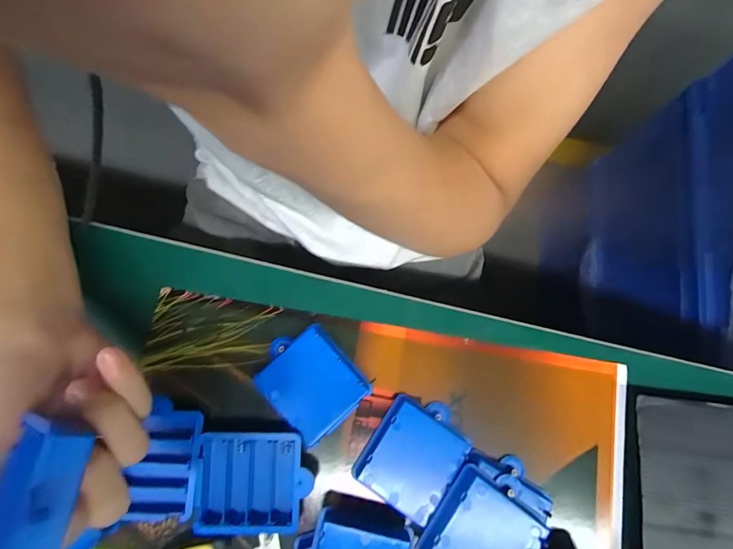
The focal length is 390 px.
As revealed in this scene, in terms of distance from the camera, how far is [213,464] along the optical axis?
27.4cm

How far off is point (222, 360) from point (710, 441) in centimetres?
36.4

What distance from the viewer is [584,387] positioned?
0.302m

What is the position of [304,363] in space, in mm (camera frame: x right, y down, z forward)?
(-47, 67, 291)

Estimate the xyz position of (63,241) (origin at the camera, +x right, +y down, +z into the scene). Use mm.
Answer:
(-221, -25, 283)

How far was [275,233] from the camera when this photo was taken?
0.441 meters

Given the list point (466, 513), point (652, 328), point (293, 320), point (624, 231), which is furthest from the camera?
point (624, 231)

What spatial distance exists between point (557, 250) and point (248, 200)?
87.5 cm

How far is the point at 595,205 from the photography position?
872 mm

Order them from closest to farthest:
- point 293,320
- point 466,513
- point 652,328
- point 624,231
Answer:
1. point 466,513
2. point 293,320
3. point 652,328
4. point 624,231

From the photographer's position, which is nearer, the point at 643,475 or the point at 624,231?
the point at 643,475

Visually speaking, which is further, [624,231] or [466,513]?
[624,231]

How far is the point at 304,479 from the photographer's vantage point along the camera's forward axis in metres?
0.267

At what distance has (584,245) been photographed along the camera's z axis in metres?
0.890

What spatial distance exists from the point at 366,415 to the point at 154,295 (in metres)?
0.193

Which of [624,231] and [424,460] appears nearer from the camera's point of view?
[424,460]

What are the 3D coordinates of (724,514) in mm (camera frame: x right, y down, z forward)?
(247, 166, 267)

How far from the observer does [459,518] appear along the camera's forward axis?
25.0cm

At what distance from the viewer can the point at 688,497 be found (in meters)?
0.270

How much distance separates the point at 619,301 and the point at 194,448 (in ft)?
2.671

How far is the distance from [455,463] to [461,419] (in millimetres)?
33

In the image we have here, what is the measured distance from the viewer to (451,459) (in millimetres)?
273

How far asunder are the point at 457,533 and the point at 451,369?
0.352ft
